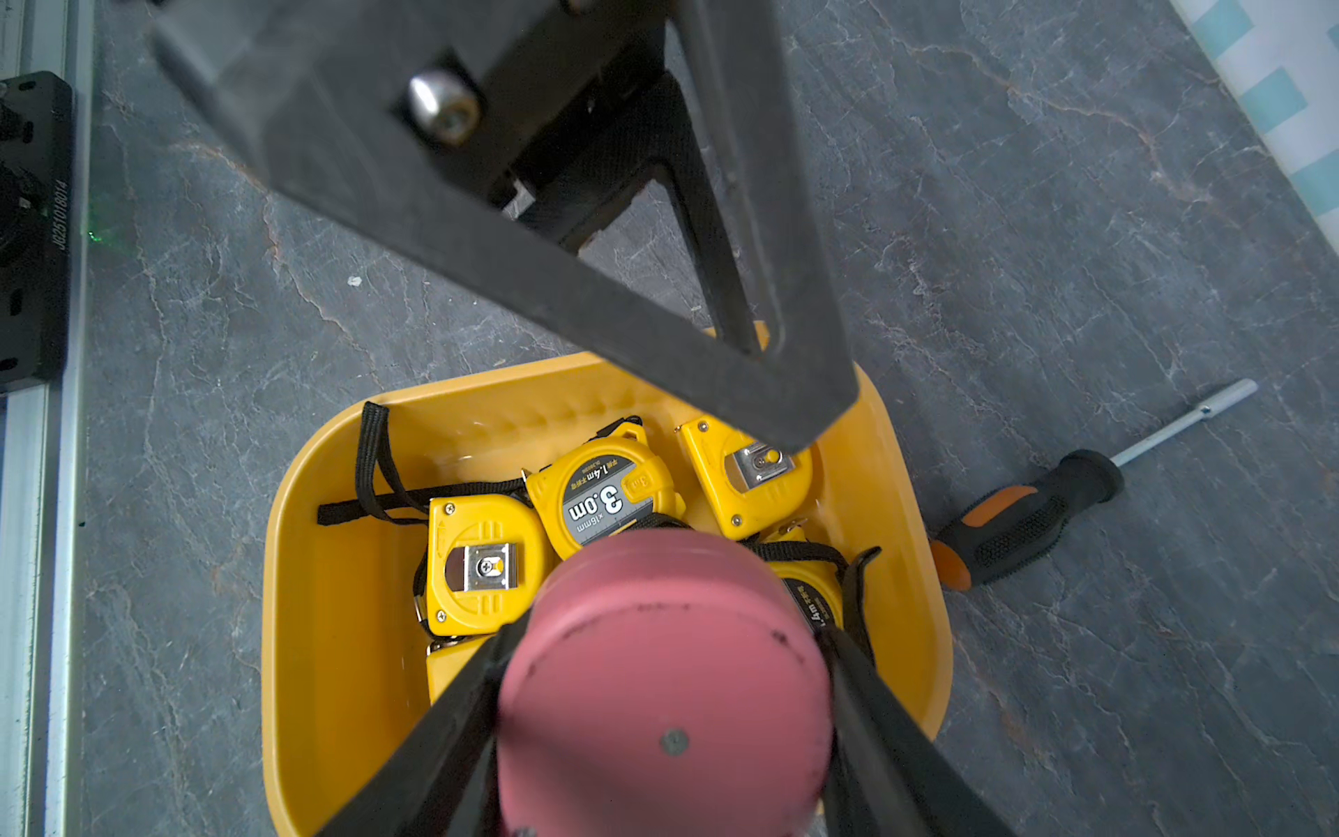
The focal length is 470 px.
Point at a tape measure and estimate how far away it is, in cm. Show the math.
Location: (607, 483)
Endpoints: (542, 522), (664, 464)
Span in pixels = √((664 - 542)² + (522 - 464)²) = 135 px
Actual span ≈ 6.1 cm
Distance from the camera = focal length × actual span / span in pixels = 470 × 6.1 / 135 = 21.2 cm
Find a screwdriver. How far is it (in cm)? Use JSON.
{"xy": [1011, 527], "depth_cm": 21.0}
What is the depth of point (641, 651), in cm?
7.7
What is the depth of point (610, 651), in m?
0.08
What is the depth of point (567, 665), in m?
0.08
